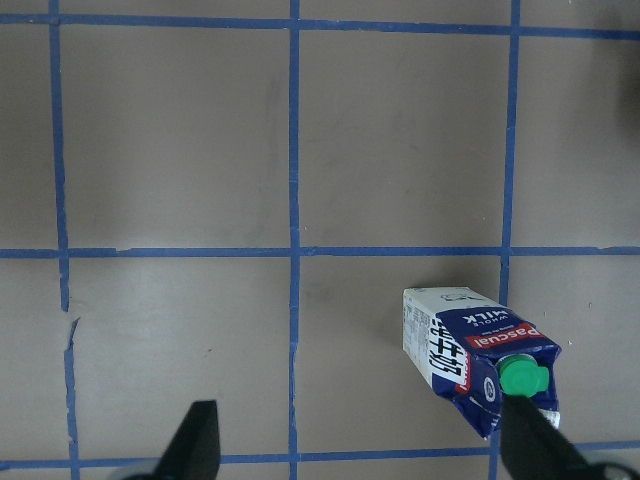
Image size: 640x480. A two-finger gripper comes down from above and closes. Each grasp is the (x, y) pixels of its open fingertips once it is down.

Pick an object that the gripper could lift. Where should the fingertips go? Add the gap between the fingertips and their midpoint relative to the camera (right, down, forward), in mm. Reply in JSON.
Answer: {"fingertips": [[513, 414], [565, 318]], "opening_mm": 86, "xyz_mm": [171, 100, 367]}

